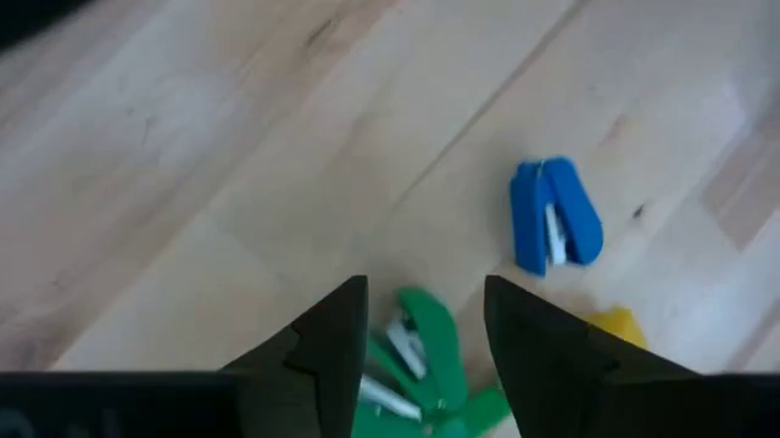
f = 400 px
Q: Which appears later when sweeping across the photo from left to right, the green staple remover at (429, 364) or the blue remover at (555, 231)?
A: the blue remover
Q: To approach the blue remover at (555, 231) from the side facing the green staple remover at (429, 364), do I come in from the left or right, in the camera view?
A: left
